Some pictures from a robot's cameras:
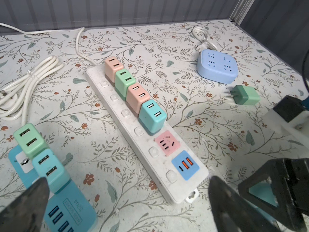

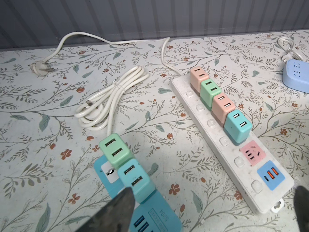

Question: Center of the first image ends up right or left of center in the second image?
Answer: Right.

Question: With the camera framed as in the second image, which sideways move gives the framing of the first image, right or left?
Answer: Right.

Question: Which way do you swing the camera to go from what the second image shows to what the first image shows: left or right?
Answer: Right.

